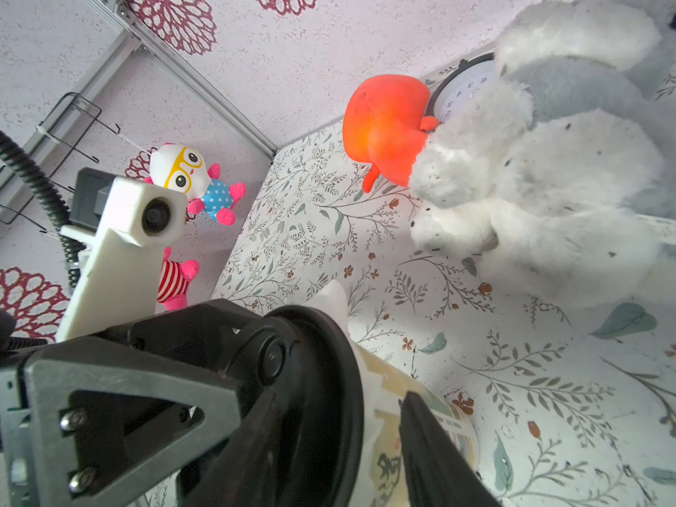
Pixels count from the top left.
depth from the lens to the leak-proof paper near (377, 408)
4.2in, roughly.
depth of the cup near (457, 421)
7.6in, roughly.
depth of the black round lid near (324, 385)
4.1in, roughly.
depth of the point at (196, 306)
7.1in, roughly.
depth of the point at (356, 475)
3.6in, roughly.
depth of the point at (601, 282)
6.1in, roughly.
